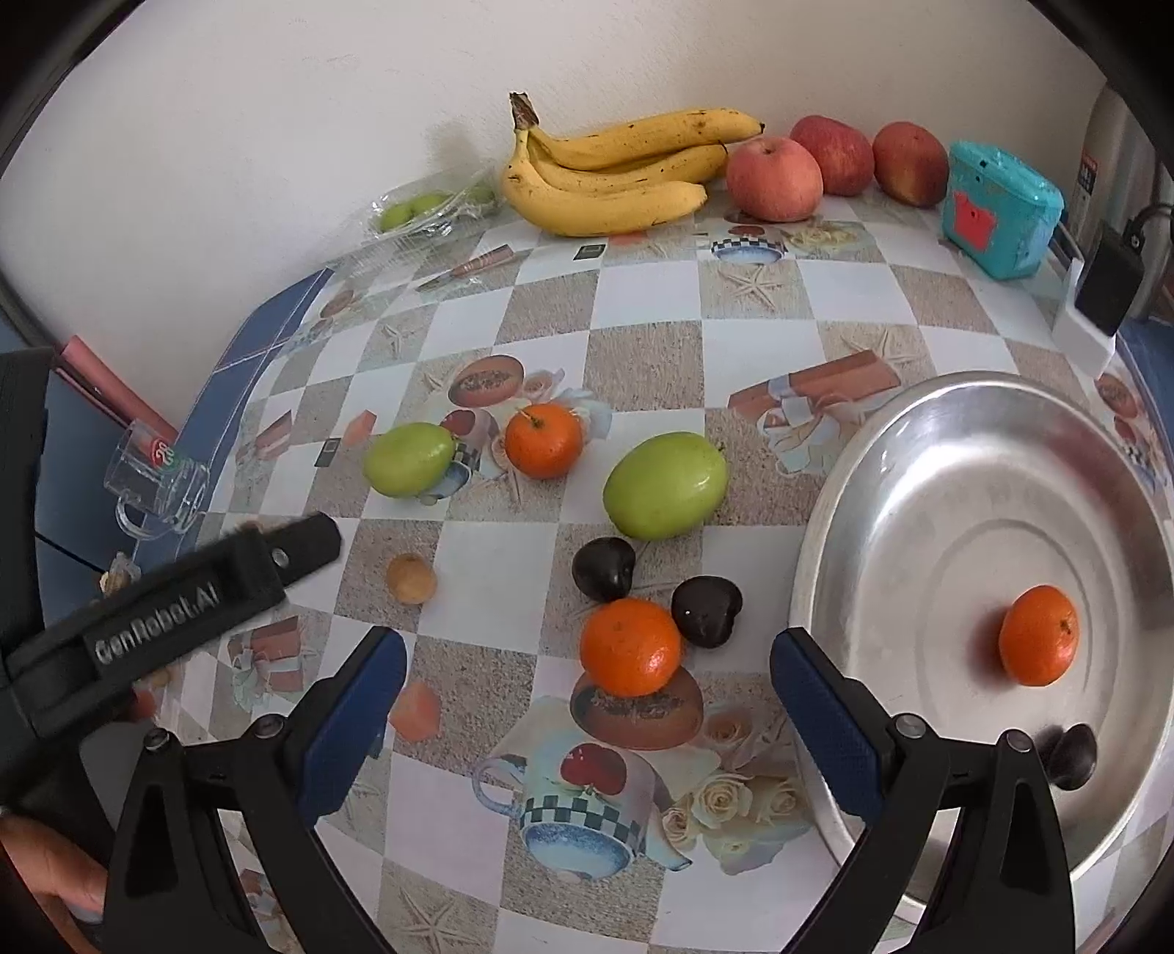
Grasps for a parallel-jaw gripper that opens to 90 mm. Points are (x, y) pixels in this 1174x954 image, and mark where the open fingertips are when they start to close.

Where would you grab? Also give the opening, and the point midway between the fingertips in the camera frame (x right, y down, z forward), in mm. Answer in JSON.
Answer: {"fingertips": [[369, 525], [477, 413]], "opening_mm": 89, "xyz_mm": [-91, -19, 240]}

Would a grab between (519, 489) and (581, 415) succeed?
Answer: Yes

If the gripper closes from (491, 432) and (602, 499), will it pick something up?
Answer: Yes

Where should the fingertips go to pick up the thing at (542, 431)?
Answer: [[501, 484], [601, 417]]

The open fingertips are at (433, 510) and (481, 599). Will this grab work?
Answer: No

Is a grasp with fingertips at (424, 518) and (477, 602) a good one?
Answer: No

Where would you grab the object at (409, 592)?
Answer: [[400, 624], [437, 541]]

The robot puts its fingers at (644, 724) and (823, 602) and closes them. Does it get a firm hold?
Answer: No

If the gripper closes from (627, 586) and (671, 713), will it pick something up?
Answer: Yes

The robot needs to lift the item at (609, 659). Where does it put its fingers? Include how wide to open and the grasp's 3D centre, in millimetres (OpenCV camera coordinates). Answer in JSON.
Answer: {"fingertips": [[634, 575], [705, 699]], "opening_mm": 58, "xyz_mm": [32, 50, 165]}

